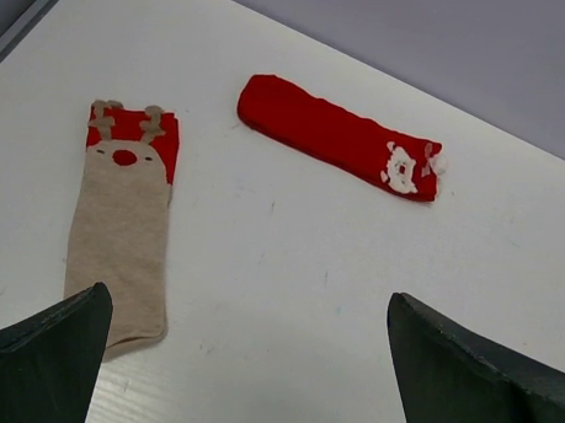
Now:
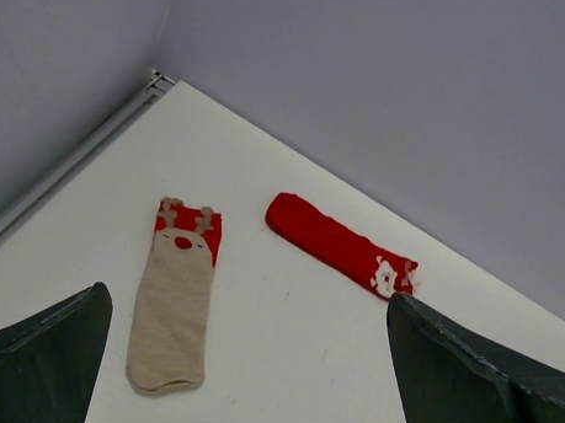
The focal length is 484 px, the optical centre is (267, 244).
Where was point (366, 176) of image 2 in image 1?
[367, 39]
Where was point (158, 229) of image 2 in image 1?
[90, 144]
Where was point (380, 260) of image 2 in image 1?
[393, 146]
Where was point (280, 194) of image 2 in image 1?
[253, 78]
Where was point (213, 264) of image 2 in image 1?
[169, 180]
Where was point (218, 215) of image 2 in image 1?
[170, 115]
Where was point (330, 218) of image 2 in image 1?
[322, 100]
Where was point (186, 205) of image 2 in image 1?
[126, 108]
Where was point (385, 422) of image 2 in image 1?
hidden
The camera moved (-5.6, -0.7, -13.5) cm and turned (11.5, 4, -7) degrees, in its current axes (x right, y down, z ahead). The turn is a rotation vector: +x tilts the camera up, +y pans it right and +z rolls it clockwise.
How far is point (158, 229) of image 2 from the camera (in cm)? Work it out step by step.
In image 1: (90, 144)
Lens distortion: small
Without the rotation = (90, 144) rotated by (-11.5, -4, 7) degrees = (64, 218)
Shift in x = 64 - 158 = -94 px
Pixels from centre = 64 - 267 = -203 px
Depth = (focal length * move right - pixels from centre * move ahead) / shift = (484 * (-5.6) - (-203) * (-13.5)) / (-94) = (-2710.4 - 2740.5) / (-94) = -5450.9 / (-94) = 58.0 cm
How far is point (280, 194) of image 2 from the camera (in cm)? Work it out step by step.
In image 1: (253, 78)
Lens distortion: small
Without the rotation = (253, 78) rotated by (-11.5, -4, 7) degrees = (234, 178)
Shift in x = 234 - 280 = -46 px
Pixels from centre = 234 - 267 = -33 px
Depth = (focal length * move right - pixels from centre * move ahead) / shift = (484 * (-5.6) - (-33) * (-13.5)) / (-46) = (-2710.4 - 445.5) / (-46) = -3155.9 / (-46) = 68.6 cm
